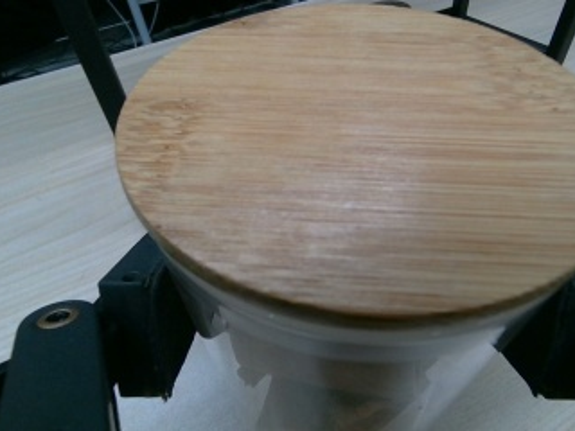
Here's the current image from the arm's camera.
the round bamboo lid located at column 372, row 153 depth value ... 2in
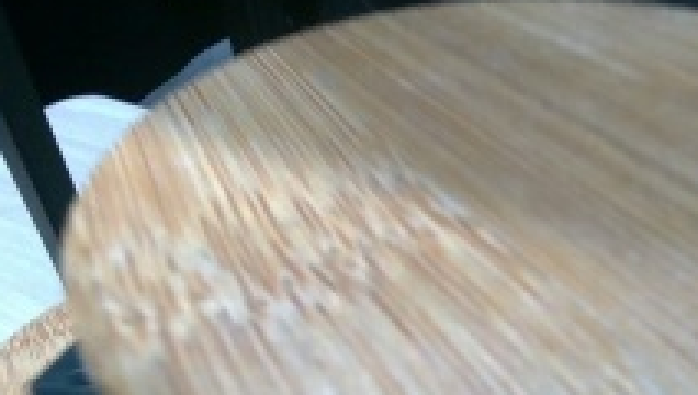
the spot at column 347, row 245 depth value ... 3in
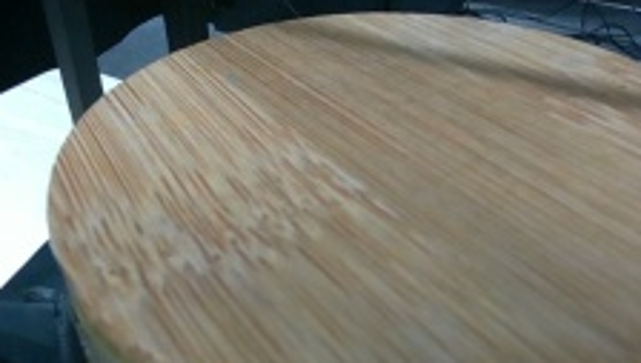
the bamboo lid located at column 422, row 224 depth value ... 3in
